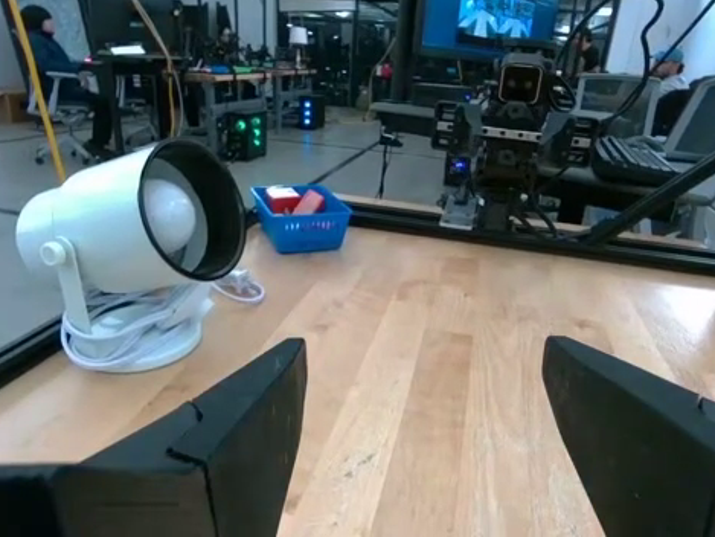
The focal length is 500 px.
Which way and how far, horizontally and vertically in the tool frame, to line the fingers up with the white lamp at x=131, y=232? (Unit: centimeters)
17.5 cm left, then 3.5 cm down

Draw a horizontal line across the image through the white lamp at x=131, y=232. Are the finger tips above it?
no

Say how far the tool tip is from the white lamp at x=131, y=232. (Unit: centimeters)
roughly 28.3 cm

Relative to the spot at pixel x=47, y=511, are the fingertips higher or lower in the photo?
higher

